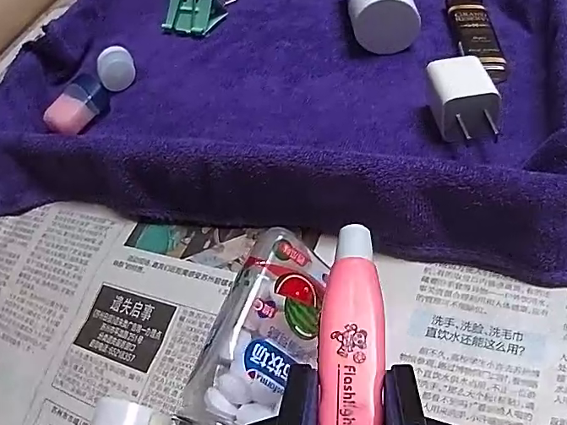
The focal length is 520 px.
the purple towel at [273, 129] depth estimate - 9.6 inches
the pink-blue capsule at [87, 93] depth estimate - 10.3 inches
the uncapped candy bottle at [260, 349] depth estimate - 5.9 inches
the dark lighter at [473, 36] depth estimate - 10.0 inches
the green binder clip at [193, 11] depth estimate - 11.9 inches
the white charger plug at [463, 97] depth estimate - 8.0 inches
